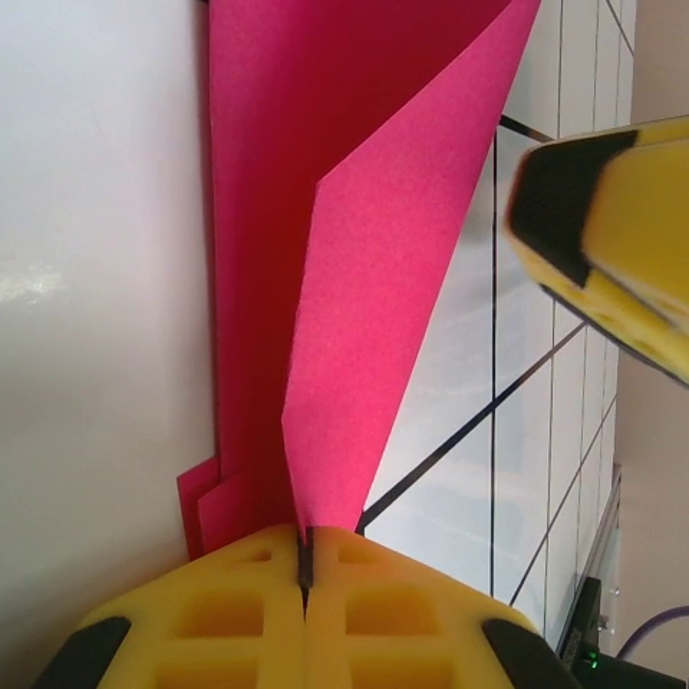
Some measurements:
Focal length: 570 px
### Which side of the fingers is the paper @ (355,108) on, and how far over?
0.3 inches right

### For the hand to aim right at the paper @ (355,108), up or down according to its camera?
Up

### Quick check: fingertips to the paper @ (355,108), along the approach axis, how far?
0.8 inches

